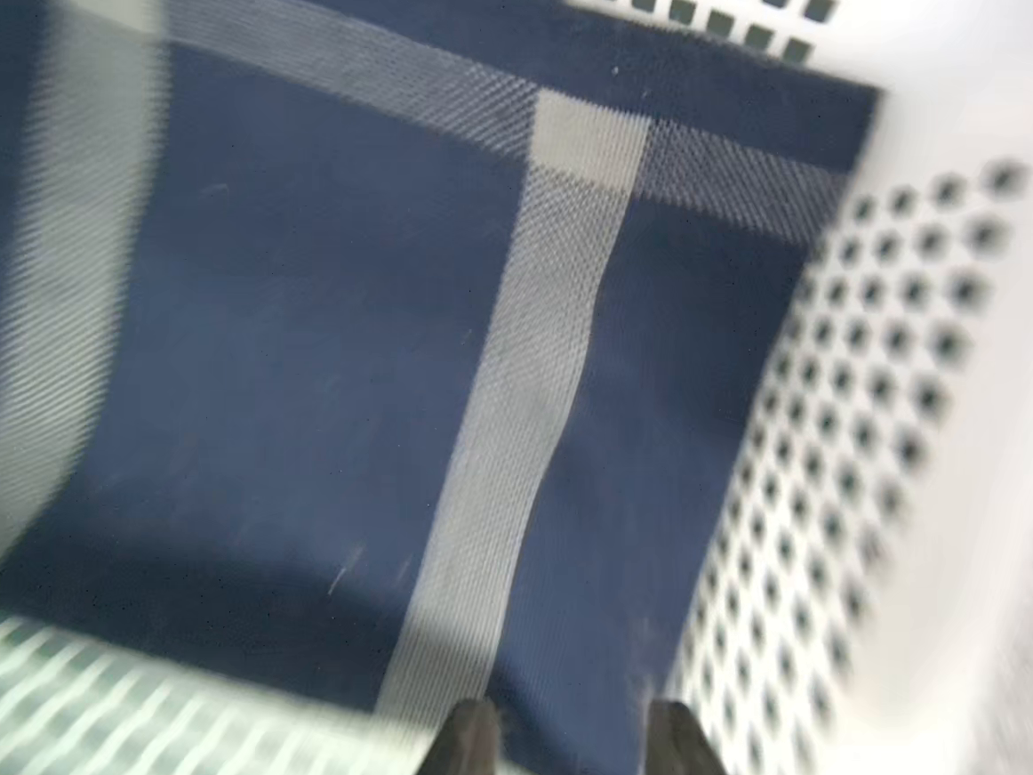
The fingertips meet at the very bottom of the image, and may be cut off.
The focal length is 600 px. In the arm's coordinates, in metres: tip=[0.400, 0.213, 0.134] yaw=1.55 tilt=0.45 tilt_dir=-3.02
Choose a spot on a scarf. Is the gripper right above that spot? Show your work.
Scarf: at (286, 340)
Going straight down, the gripper lands at: (577, 585)
Offset right in the picture ≈ -0.092 m
Offset up in the picture ≈ 0.068 m
Picture right, in the arm's axes = (cos(yaw), sin(yaw)) = (cos(1.55), sin(1.55)) = (0.021, 1.000)
Picture up, in the arm's axes = (-sin(yaw), cos(yaw)) = (-1.000, 0.021)
Move = offset right × picture right + offset up × picture up = -0.092 × (0.021, 1.000) + 0.068 × (-1.000, 0.021) = (-0.070, -0.091) m
New position = tip + move = (0.400, 0.213) + (-0.070, -0.091) = (0.330, 0.122) m
Length of the move = √((-0.070)² + (-0.091)²) = 0.115 m
Lined up (within 0.02 m)? 0.115 ≥ 0.02, so no
